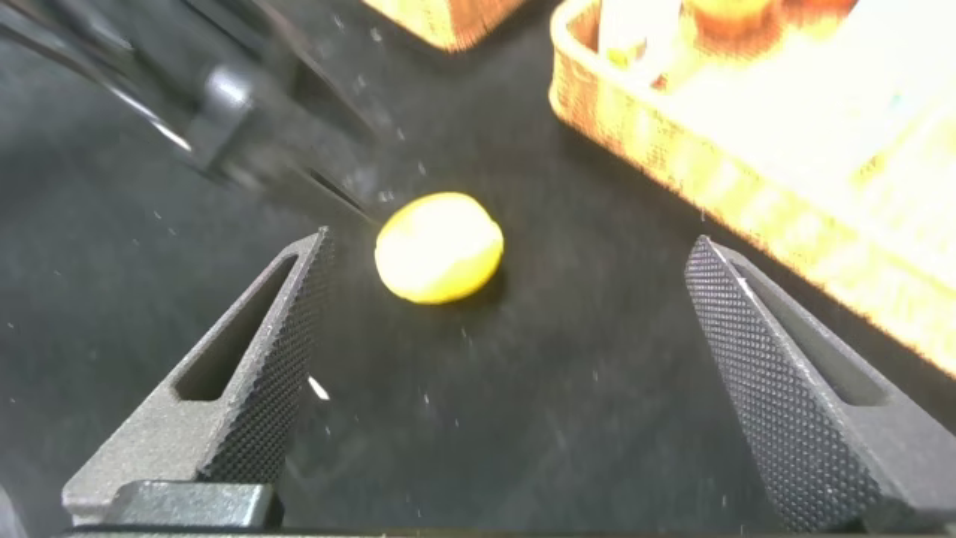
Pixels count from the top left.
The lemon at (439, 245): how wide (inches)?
3 inches

